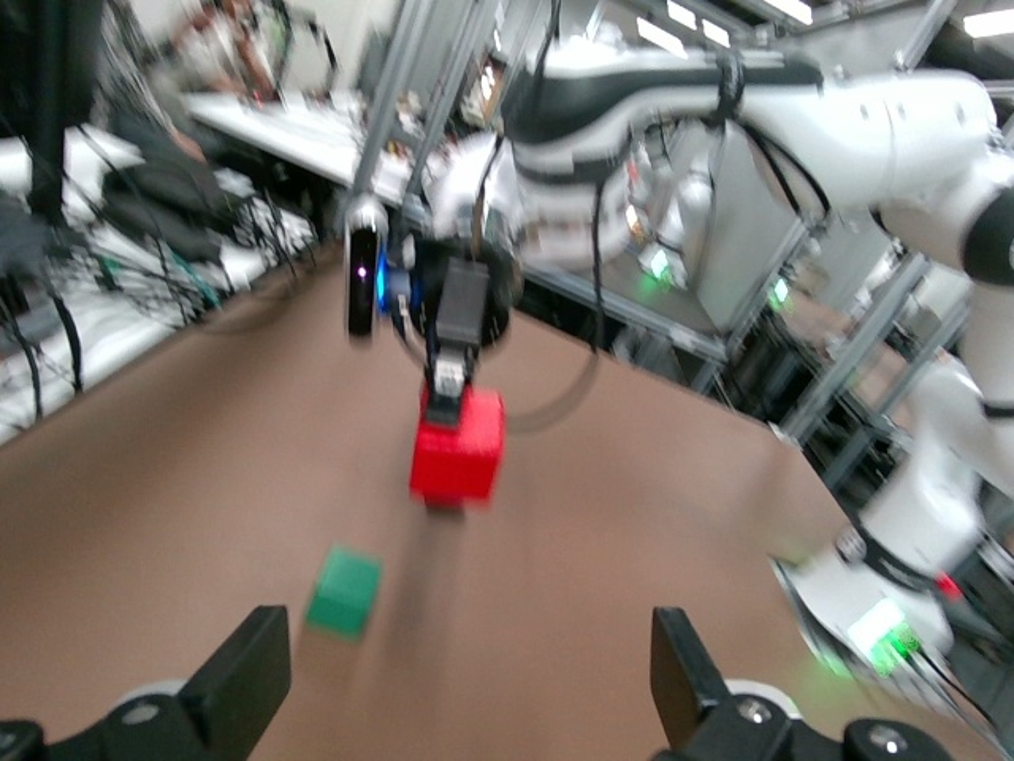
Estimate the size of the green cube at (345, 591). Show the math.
True size: about 6.8 cm
Edges: (332, 630), (358, 554)
Size in the image = sqrt((358 - 332)^2 + (630 - 554)^2) = 80 px
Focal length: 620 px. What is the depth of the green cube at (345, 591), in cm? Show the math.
Distance = focal length * true size / size in the image = 620 * 6.8 / 80 = 52.7 cm
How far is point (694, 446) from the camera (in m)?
1.26
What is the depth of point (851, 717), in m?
0.74
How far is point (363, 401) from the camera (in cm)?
87.8
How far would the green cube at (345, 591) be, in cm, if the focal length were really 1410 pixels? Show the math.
Distance = focal length * true size / size in the image = 1410 * 6.8 / 80 = 119.8 cm
